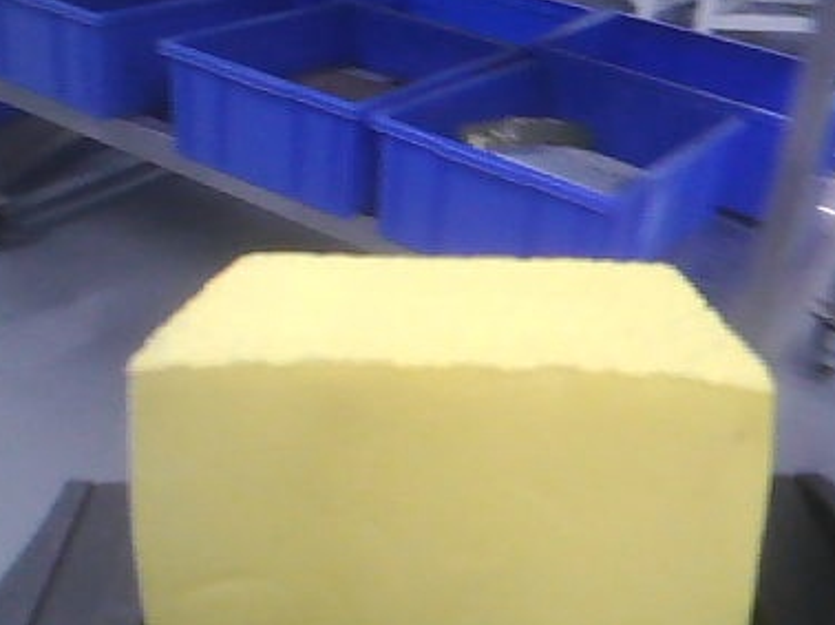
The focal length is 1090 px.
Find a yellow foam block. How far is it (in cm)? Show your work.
Pixel: (451, 495)
Edge pixels: (135, 538), (758, 538)
Size in the image = 758 − 135 = 623 px
True size ≈ 5.0 cm
Distance from the camera = focal length × true size / size in the image = 1090 × 5.0 / 623 = 8.7 cm
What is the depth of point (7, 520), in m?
1.464
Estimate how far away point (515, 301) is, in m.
0.097
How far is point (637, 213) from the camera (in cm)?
128.5
